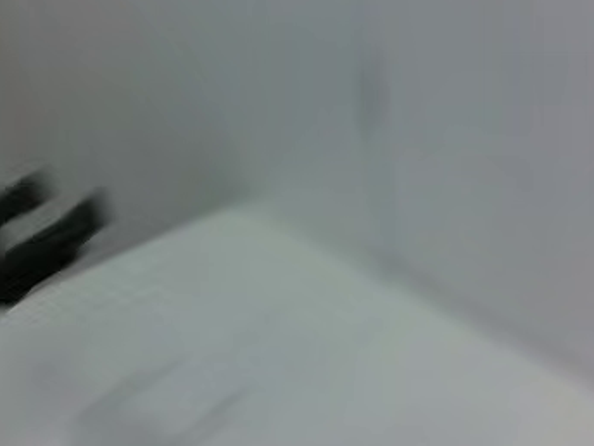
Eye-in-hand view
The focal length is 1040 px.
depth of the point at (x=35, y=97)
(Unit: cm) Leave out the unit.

123.4

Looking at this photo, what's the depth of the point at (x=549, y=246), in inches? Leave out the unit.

23.7

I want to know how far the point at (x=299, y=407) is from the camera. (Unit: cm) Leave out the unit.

63.9

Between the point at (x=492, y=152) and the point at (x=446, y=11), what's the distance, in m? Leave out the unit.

0.086

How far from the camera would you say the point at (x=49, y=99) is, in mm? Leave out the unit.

1206

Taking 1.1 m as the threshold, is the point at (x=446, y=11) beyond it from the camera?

No

